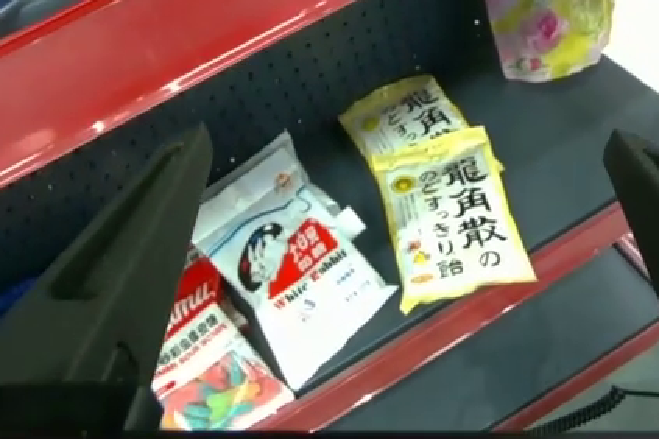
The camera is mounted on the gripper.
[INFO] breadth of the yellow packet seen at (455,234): 126 mm.
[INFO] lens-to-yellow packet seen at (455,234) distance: 518 mm.
